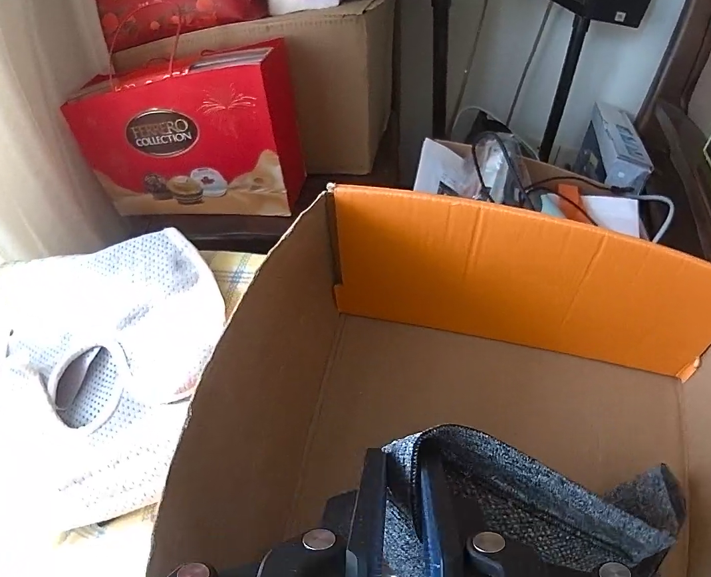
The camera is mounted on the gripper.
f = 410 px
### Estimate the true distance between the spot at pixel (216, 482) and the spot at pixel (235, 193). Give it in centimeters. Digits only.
47.6

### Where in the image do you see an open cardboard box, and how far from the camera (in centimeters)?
(250, 413), 15.4 cm

